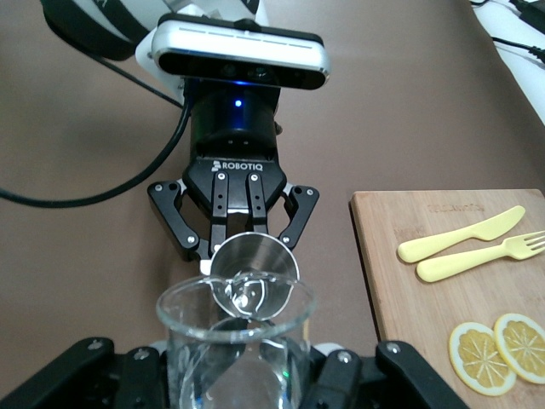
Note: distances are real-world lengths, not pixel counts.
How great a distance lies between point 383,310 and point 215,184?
0.204 metres

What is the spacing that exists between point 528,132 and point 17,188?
67.9cm

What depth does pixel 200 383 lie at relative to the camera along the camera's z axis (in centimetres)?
9.4

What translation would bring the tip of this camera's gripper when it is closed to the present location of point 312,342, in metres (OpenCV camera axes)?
(0.045, 0.066, 0.140)

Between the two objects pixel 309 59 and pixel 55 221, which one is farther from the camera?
pixel 55 221

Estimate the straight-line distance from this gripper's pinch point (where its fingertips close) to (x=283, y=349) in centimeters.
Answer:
4.7

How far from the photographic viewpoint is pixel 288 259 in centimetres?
18.8

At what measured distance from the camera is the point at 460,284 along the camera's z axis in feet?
1.072

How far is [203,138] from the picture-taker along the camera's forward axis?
21.2 centimetres

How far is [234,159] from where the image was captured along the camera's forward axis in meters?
0.220

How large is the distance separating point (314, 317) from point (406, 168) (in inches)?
9.12

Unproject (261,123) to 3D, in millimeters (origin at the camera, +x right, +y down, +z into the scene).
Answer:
(-9, -54, 217)

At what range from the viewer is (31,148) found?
0.394 meters

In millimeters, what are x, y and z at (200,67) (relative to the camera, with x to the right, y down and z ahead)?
(-41, -76, 181)

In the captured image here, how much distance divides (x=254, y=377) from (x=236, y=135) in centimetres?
14.0

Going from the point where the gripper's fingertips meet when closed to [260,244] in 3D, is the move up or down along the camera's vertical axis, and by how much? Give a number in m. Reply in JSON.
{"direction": "up", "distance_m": 0.039}

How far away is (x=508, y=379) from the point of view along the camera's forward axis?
281 millimetres

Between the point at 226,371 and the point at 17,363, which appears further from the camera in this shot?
the point at 17,363

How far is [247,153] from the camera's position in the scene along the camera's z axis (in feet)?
0.728

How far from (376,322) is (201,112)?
250mm

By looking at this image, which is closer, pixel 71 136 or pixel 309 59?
pixel 309 59

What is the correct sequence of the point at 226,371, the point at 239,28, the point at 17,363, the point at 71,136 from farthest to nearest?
the point at 71,136
the point at 17,363
the point at 239,28
the point at 226,371

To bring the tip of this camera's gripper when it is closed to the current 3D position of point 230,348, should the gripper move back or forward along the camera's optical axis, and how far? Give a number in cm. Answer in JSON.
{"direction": "back", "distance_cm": 4.9}

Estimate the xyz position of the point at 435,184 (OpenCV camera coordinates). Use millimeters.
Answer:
(203, -27, 414)

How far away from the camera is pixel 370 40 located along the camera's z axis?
580 millimetres

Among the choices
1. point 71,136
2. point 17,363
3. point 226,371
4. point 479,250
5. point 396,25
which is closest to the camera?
point 226,371

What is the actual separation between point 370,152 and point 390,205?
0.098m
